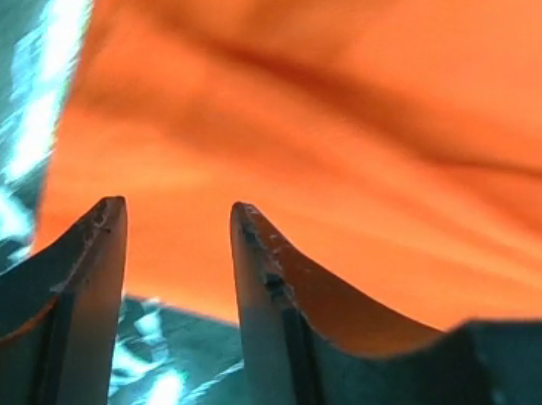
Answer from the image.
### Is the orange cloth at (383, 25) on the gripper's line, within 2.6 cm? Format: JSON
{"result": false}

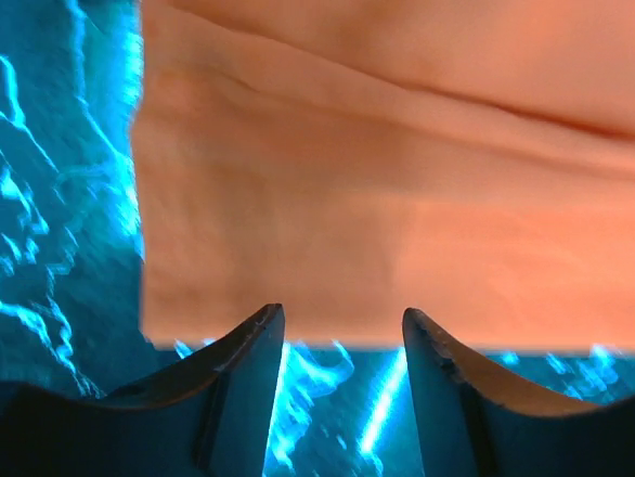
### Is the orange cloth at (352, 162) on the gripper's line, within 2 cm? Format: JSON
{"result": false}

